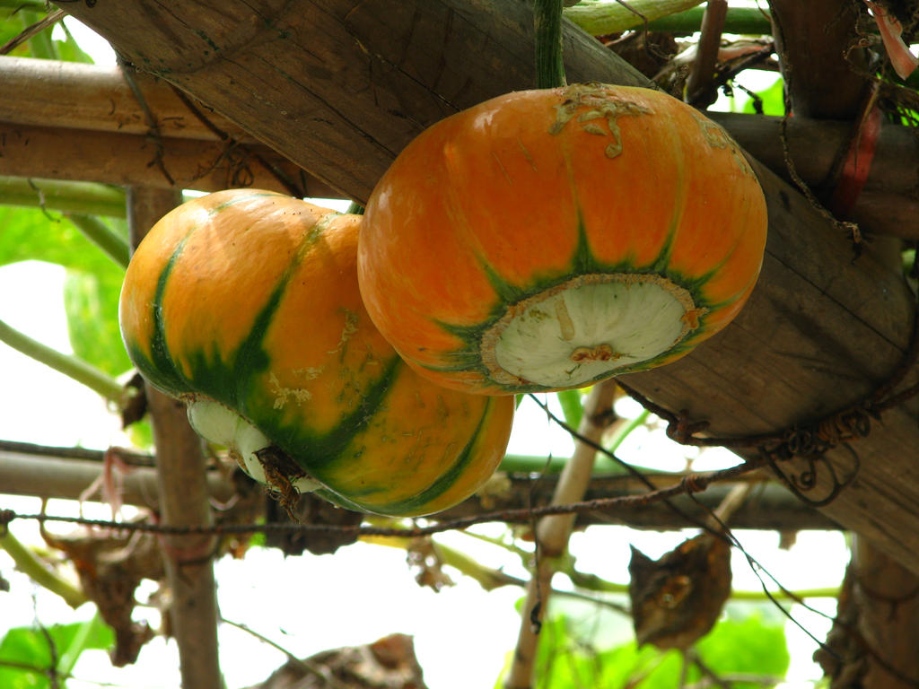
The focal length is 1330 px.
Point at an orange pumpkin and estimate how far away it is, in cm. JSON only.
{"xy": [562, 238], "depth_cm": 63.9}
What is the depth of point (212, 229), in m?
0.783
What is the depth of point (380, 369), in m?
0.756
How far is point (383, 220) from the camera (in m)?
0.680
